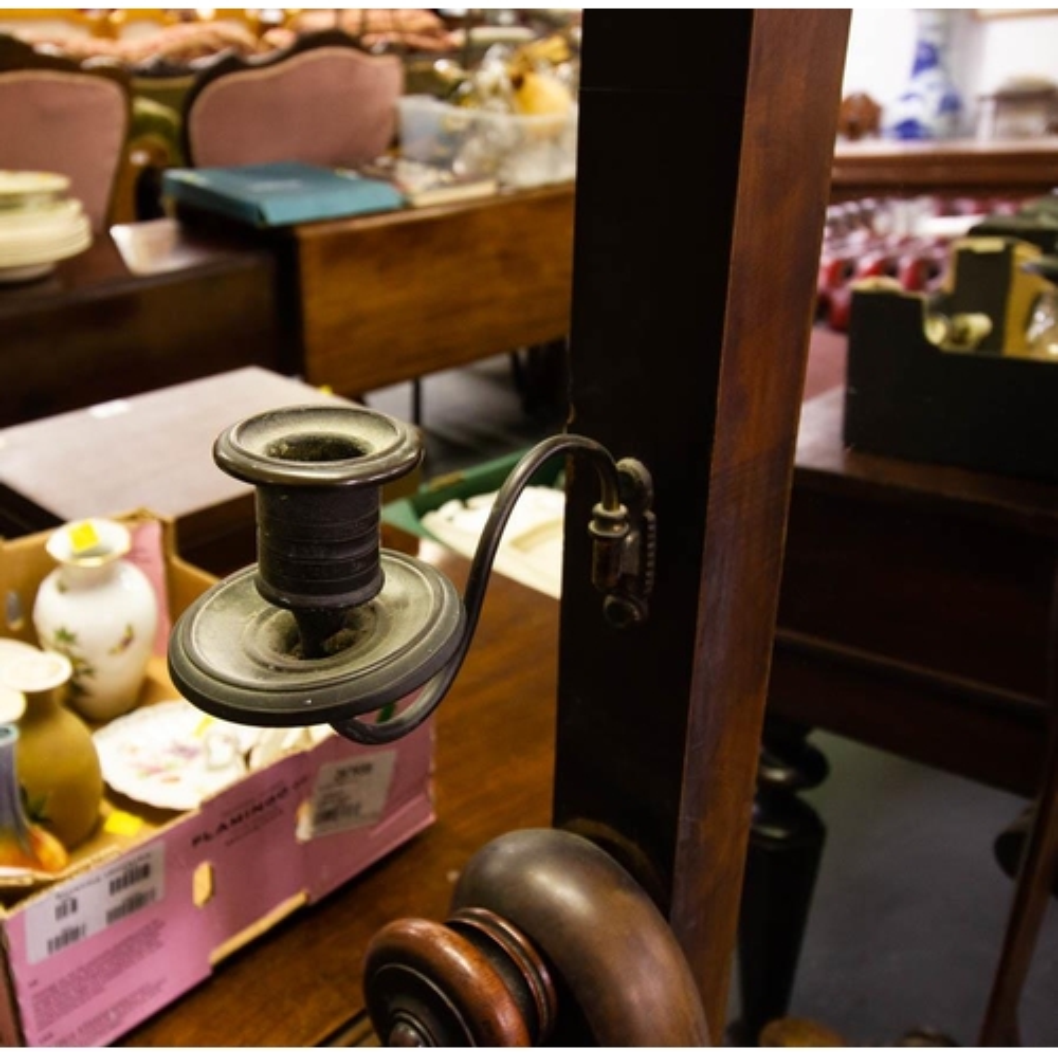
Measured along its longest side, the blue and white porcelain jar is about 30 centimetres.
As the crow flies, the blue and white porcelain jar at (929, 85) to the teal folder at (280, 191) is 235 centimetres.
The actual length of the teal folder is close to 32 centimetres.
